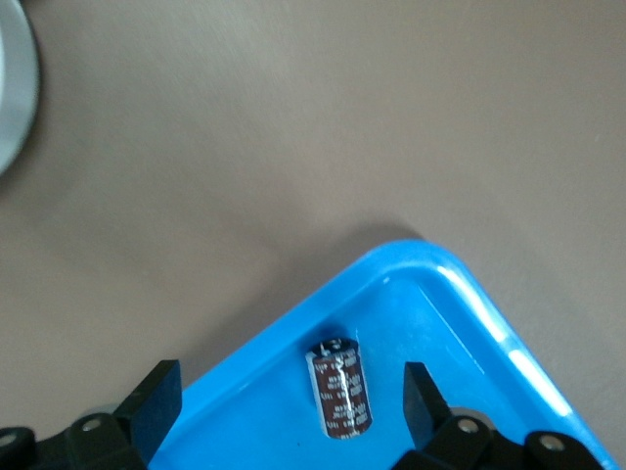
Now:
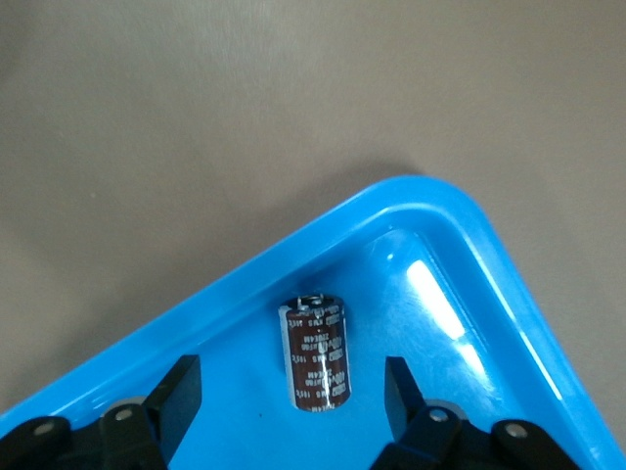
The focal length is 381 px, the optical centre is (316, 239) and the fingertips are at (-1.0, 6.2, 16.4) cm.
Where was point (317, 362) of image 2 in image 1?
[342, 398]
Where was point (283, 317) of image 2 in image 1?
[310, 363]
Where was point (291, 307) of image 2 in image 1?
[316, 354]
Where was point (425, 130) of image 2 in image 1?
[413, 195]
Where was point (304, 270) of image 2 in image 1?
[324, 324]
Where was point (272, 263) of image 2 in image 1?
[298, 322]
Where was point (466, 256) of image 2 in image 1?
[455, 299]
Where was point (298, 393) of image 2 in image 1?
[329, 424]
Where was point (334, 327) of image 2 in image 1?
[352, 367]
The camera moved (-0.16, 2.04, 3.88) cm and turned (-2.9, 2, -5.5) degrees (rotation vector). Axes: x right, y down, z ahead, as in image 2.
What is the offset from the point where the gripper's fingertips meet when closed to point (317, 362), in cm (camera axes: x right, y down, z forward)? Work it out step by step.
Match in image 1: (342, 398)
Lens distortion: small
Without the rotation = (342, 398) rotated by (2.9, -2, 5.5) degrees = (314, 377)
Parallax in y = 377 − 362 = 15 px
Pixels from centre = 377 − 239 = 138 px
Depth = (focal length × move down − pixels from centre × move ahead) / parallax = (381 × 2.04 − 138 × 3.88) / 15 = (777.24 − 535.44) / 15 = 241.8 / 15 = 16.1 cm
Right of the camera = (x − centre x) × depth / focal length = (317 − 316) × 16.1 / 381 = 0.0 cm
Down from the camera = (y − centre y) × depth / focal length = (362 − 239) × 16.1 / 381 = 5.2 cm
Offset = (right, down, depth) − fingertips = (0.0, 5.2, 16.1) − (-1.0, 6.2, 16.4) = (1.0, -1.0, -0.3) cm
Between the fingers? yes
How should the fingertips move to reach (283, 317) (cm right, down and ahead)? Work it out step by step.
Match in image 1: (310, 363)
Lens distortion: small
Without the rotation = (310, 363) rotated by (2.9, -2, 5.5) degrees = (286, 340)
Parallax in y = 340 − 317 = 23 px
Pixels from centre = 340 − 239 = 101 px
Depth = (focal length × move down − pixels from centre × move ahead) / parallax = (381 × 2.04 − 101 × 3.88) / 23 = (777.24 − 391.88) / 23 = 385.36 / 23 = 16.8 cm
Right of the camera = (x − centre x) × depth / focal length = (283 − 316) × 16.8 / 381 = -1.5 cm
Down from the camera = (y − centre y) × depth / focal length = (317 − 239) × 16.8 / 381 = 3.4 cm
Offset = (right, down, depth) − fingertips = (-1.5, 3.4, 16.8) − (-1.0, 6.2, 16.4) = (-0.5, -2.8, 0.4) cm
Between the fingers? no
